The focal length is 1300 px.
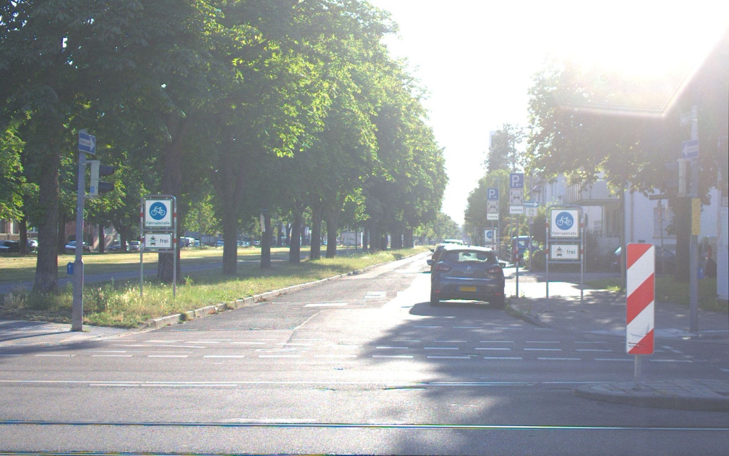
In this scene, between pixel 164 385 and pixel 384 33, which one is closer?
pixel 164 385

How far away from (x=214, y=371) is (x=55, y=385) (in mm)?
2280

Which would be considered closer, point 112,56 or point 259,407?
point 259,407

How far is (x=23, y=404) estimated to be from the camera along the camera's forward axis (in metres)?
11.3

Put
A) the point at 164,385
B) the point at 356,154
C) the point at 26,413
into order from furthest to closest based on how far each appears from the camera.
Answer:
the point at 356,154, the point at 164,385, the point at 26,413

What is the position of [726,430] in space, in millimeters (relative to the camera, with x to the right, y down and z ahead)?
(2829, 1595, 10086)

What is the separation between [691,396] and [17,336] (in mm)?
11554

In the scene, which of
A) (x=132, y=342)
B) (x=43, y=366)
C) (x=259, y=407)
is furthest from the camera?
(x=132, y=342)

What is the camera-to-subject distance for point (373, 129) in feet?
194

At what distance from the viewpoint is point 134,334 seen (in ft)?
70.9

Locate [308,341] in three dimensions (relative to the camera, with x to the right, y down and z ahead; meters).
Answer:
(-0.81, 1.75, 19.48)

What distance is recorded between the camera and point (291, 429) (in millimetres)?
10009

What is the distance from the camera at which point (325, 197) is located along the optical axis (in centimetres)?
6552

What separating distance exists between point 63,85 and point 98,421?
18235mm

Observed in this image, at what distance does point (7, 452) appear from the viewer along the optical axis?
8788 millimetres

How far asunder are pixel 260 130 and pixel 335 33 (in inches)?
220

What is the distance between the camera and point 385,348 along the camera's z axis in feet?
59.5

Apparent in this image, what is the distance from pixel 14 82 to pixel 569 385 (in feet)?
49.2

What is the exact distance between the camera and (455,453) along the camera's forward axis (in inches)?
354

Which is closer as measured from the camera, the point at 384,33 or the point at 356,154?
the point at 384,33

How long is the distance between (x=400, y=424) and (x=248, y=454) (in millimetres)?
1791

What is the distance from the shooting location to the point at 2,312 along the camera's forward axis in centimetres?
2386

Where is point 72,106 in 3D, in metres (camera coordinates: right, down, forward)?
(-5.46, -2.20, 24.53)
